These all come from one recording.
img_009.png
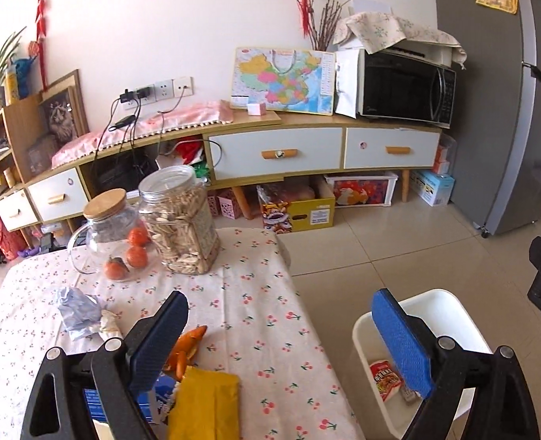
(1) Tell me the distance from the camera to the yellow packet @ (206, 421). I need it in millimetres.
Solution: Looks like 168 mm.
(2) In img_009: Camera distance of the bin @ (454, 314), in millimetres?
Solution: Roughly 321 mm.
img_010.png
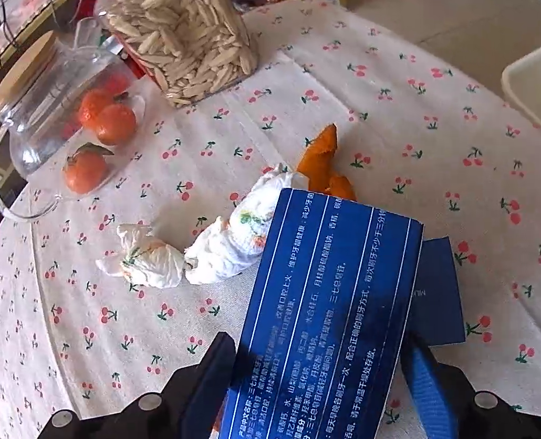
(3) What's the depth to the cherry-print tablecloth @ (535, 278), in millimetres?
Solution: About 135 mm.
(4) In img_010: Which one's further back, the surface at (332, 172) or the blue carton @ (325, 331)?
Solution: It's the surface at (332, 172).
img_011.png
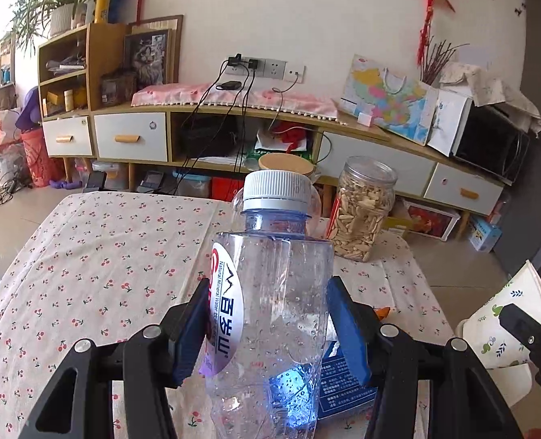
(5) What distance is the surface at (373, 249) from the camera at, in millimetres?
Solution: Around 422 mm.
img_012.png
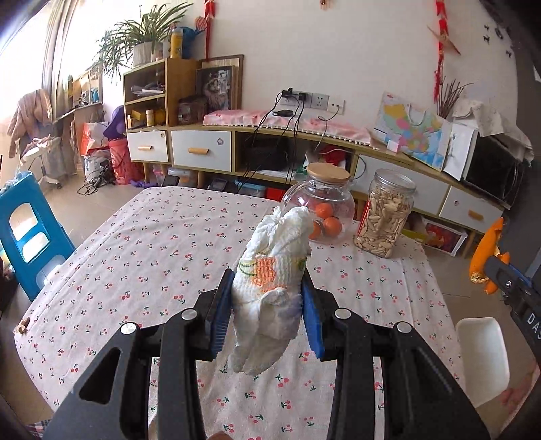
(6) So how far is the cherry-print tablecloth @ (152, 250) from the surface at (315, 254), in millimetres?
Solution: 297 mm
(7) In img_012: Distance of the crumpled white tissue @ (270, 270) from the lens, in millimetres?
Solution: Close to 100 mm.
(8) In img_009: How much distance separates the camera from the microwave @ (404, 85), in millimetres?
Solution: Estimated at 677 mm.
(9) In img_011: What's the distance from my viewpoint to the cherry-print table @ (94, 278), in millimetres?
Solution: It's about 289 mm away.
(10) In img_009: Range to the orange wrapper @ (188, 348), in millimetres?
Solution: Around 251 mm.
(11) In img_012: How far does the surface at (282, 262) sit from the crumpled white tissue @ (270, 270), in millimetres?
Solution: Close to 7 mm.
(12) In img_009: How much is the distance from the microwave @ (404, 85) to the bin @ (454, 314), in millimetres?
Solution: The distance is about 759 mm.
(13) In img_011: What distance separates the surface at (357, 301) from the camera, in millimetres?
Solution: 328 mm from the camera.
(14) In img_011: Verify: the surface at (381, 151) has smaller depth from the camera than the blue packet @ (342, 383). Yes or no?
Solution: no
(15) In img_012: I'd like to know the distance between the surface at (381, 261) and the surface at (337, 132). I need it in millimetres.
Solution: 628 mm
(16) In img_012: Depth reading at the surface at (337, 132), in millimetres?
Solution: Somewhere near 781 mm.
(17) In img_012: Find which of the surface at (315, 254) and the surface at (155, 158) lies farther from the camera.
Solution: The surface at (155, 158).
